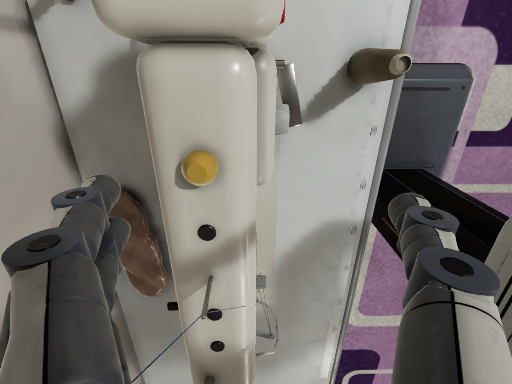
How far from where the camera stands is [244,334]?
277mm

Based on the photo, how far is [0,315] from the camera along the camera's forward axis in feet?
1.08

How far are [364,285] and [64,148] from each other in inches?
66.27

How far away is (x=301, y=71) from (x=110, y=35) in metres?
0.29

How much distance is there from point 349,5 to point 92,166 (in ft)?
1.60

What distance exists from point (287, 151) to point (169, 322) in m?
0.51

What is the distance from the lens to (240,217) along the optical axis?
0.21 meters

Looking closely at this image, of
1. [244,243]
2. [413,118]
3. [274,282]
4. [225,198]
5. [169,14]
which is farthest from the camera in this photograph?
[413,118]

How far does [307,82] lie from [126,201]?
37.1 cm

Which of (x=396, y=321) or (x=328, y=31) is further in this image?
(x=396, y=321)

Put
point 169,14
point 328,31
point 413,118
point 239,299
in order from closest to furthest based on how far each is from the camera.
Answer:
1. point 169,14
2. point 239,299
3. point 328,31
4. point 413,118

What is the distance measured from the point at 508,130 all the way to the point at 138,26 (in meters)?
1.66

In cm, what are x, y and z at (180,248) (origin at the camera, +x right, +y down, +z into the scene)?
(-6.7, 5.0, 22.5)

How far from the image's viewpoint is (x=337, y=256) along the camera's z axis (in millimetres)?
546

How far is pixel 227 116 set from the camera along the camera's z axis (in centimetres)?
17.7

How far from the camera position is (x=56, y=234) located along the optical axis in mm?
72

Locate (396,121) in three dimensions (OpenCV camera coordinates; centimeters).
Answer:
(51.2, -25.7, 91.9)

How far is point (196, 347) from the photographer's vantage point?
11.11 inches

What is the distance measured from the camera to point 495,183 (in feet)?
4.32

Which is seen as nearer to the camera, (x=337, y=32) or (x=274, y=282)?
(x=337, y=32)

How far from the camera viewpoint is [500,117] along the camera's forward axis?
1173mm

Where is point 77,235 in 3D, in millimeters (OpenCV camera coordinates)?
(-50, 12, 71)
